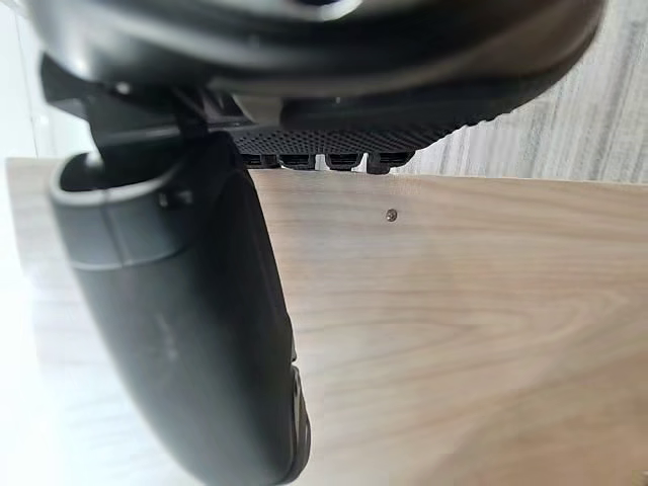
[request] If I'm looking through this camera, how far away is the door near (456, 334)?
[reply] approx. 23.7 cm
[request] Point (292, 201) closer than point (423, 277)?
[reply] yes
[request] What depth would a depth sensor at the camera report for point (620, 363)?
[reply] approx. 30.9 cm
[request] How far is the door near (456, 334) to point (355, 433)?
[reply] approx. 10.5 cm
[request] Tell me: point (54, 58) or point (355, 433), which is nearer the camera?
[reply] point (54, 58)
